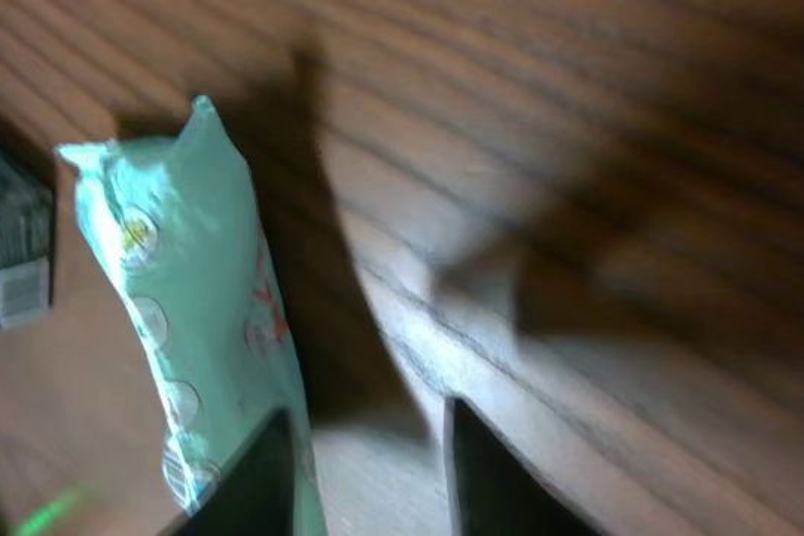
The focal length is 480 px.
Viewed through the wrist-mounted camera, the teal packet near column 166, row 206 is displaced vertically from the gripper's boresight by four centimetres up.
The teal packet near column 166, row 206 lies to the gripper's left.
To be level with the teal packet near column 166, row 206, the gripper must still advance two centimetres.
